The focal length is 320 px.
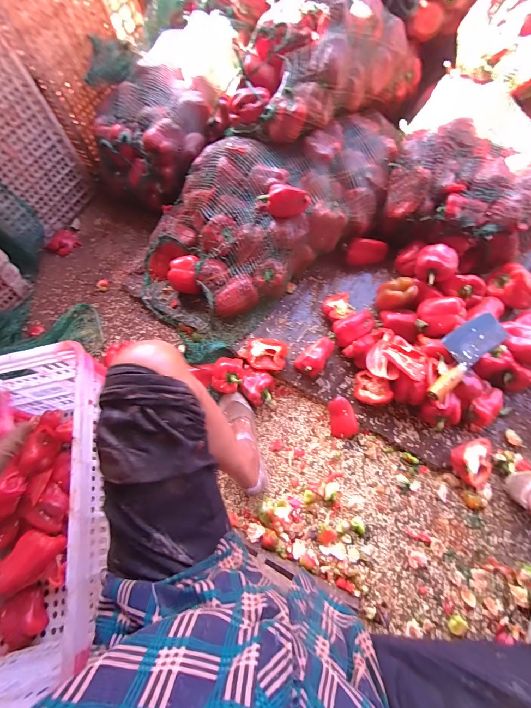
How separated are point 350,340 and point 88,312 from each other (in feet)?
2.515

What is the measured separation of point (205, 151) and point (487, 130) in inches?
29.41

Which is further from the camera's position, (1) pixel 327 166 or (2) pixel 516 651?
(1) pixel 327 166

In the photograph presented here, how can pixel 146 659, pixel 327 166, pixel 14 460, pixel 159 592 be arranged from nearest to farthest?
pixel 146 659, pixel 159 592, pixel 14 460, pixel 327 166

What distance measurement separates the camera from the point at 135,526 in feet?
1.240

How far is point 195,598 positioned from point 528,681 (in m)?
0.362

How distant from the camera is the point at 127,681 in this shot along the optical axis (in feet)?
0.778

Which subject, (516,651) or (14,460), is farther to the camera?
(14,460)

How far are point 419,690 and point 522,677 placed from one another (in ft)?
0.355

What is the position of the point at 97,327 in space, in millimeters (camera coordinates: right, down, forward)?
(-494, -78, 935)

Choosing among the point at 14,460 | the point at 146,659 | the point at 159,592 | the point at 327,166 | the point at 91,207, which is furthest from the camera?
the point at 91,207

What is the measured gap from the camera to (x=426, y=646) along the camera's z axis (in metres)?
0.401

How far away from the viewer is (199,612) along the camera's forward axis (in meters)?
0.303

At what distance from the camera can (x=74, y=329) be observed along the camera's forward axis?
912mm

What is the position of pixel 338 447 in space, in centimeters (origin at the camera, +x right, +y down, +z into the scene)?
(17.5, 22.3, 76.0)

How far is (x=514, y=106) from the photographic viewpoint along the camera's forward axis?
0.813 meters

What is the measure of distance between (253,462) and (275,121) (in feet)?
2.709

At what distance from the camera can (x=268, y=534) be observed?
67.2 centimetres

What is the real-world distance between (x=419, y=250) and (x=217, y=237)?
541 millimetres

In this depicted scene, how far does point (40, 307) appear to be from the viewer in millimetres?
990

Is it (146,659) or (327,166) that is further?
(327,166)

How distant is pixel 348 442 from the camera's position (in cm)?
76.1

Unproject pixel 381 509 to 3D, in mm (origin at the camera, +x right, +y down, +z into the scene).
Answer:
(258, 346, 705)
